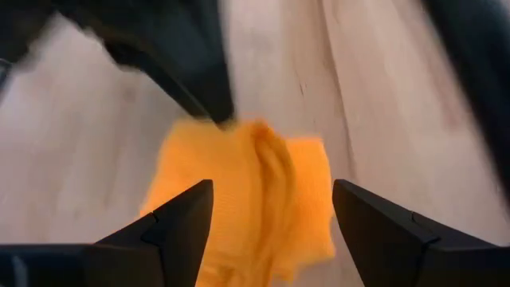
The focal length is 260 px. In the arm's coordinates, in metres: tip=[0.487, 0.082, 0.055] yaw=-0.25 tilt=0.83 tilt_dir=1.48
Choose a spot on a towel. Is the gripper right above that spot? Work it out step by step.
Towel: at (268, 171)
Going straight down, the gripper lands at: (286, 216)
Offset right in the image ≈ -0.010 m
Offset up in the image ≈ 0.028 m
Image right, in the arm's axes = (cos(yaw), sin(yaw)) = (cos(-0.25), sin(-0.25)) = (0.969, -0.247)
Image up, in the arm's axes = (-sin(yaw), cos(yaw)) = (0.247, 0.969)
Move = offset right · image right + offset up · image up = -0.010 · (0.969, -0.247) + 0.028 · (0.247, 0.969) = (-0.003, 0.030) m
Goal = tip + move = (0.487, 0.082) + (-0.003, 0.030) = (0.484, 0.112) m
Length of the move = √((-0.003)² + 0.030²) = 0.030 m
Lined up (within 0.02 m)? 0.030 ≥ 0.02, so no
